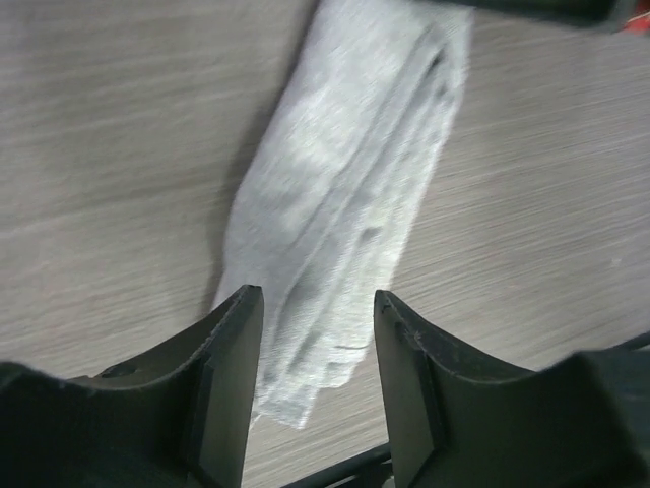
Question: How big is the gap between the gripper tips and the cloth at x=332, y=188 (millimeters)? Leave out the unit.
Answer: 76

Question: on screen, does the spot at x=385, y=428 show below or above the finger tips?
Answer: below

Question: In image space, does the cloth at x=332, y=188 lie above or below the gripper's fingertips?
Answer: above

